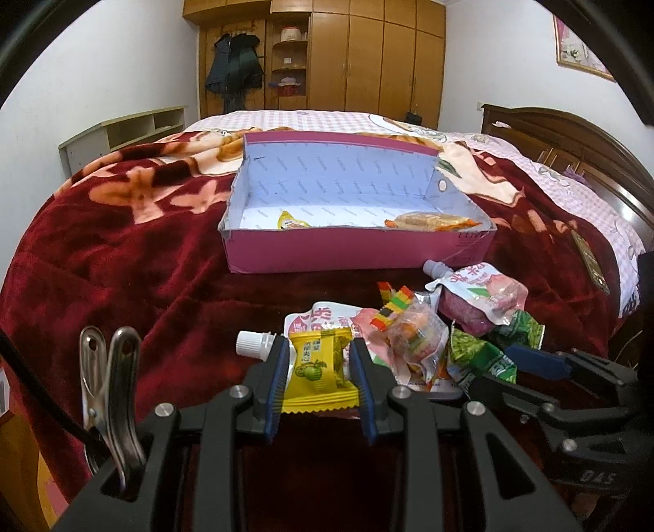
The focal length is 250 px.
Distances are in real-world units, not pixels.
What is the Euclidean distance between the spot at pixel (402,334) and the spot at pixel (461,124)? About 288.7 cm
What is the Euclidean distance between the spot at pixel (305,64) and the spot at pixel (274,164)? About 301.6 cm
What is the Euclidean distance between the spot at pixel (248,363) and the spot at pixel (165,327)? About 7.1 cm
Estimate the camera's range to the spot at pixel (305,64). About 213.7 cm
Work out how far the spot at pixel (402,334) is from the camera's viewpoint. About 13.9 cm
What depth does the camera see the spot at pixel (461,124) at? About 194.7 cm
